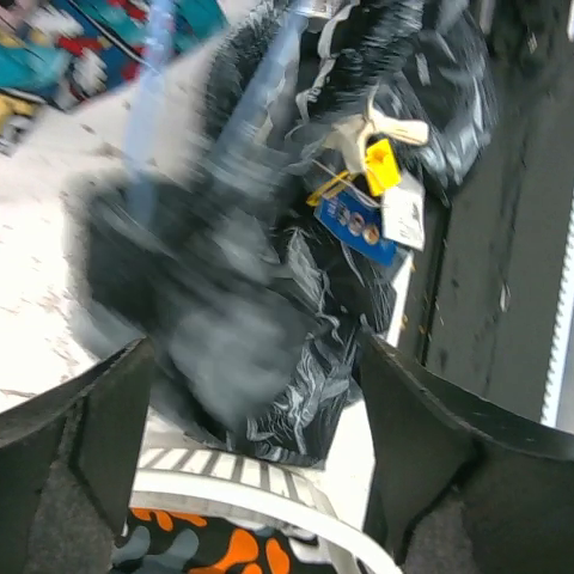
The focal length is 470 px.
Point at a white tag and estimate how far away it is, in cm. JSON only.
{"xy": [402, 200], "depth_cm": 43.8}
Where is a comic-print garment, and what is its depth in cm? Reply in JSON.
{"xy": [168, 543], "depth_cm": 37.1}
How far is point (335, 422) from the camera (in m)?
0.42
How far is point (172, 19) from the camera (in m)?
0.46
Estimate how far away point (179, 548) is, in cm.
37.1
